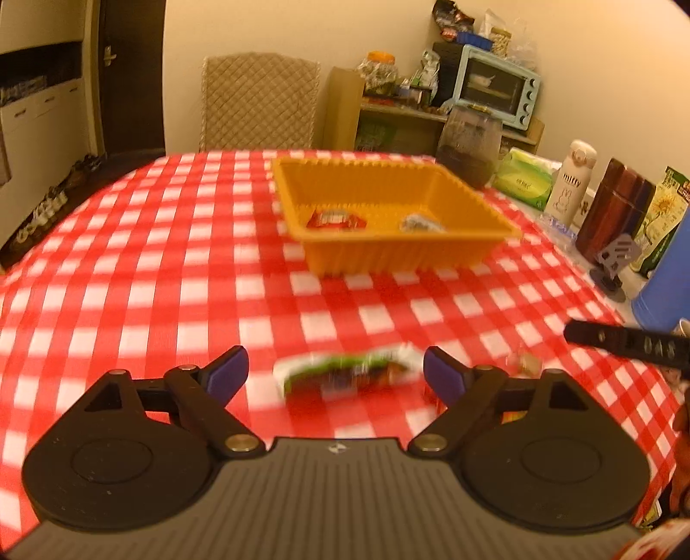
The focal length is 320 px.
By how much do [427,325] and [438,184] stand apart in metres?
0.271

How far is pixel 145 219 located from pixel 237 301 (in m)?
0.215

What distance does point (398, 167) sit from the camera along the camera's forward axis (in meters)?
0.463

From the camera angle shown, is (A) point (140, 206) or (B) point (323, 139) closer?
(A) point (140, 206)

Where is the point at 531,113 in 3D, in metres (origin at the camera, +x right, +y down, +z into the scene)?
(0.910, -0.737, 1.163)

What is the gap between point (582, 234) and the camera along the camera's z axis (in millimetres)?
484

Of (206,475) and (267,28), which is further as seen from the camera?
(267,28)

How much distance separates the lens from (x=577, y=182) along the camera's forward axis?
47.3 centimetres

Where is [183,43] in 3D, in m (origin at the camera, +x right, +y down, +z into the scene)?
(-0.636, -0.950, 0.972)

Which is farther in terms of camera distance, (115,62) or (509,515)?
(115,62)

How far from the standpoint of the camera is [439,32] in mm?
1151

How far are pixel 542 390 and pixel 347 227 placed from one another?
0.311m

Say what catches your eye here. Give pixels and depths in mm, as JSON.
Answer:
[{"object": "orange tray", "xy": [388, 254], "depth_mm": 320}, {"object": "red-checked tabletop", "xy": [172, 267], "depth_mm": 311}, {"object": "red packet", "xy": [334, 220], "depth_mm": 373}, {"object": "snack packet", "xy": [349, 372], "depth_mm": 220}]

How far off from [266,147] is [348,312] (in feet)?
3.339

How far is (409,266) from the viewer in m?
0.348

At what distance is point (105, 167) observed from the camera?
2.269 metres

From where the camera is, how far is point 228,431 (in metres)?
0.063

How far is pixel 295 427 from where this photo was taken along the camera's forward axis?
205mm
